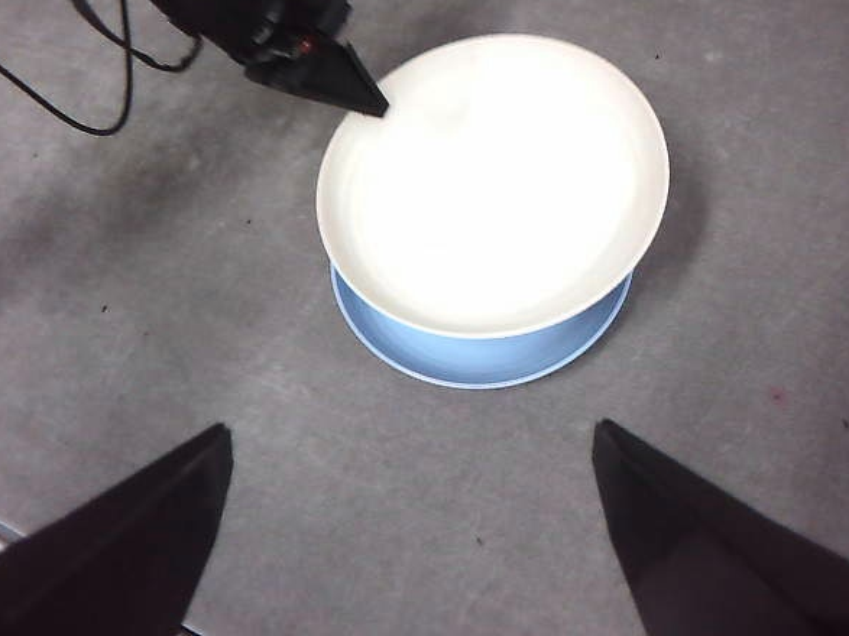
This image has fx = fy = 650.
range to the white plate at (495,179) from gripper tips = 31.7 centimetres.
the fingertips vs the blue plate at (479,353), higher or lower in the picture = Lower.
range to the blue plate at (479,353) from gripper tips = 29.5 centimetres.
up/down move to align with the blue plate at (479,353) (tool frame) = 11.8 centimetres down.
